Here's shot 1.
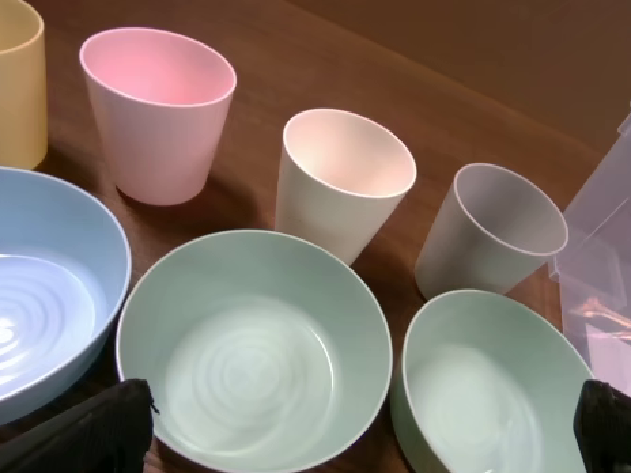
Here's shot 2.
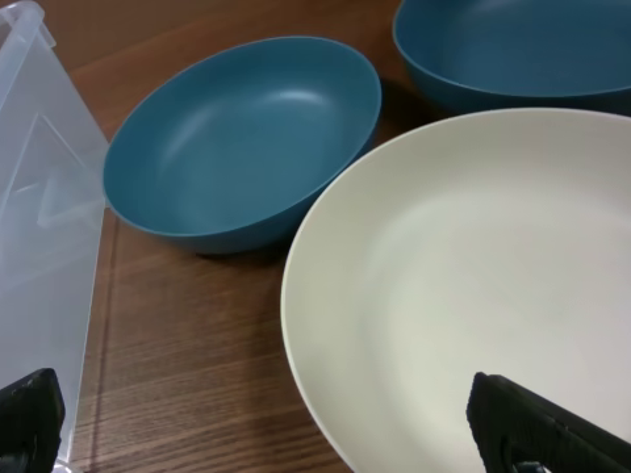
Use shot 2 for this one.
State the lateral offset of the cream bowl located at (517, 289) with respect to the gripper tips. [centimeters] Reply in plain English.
I need to move sideways to line up with the cream bowl located at (517, 289), and the move is 12.0 cm to the right.
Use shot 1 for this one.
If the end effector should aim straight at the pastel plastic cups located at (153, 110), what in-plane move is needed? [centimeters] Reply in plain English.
Lining up the fingers on the pastel plastic cups located at (153, 110) means moving them 10.4 cm to the left and 3.7 cm up.
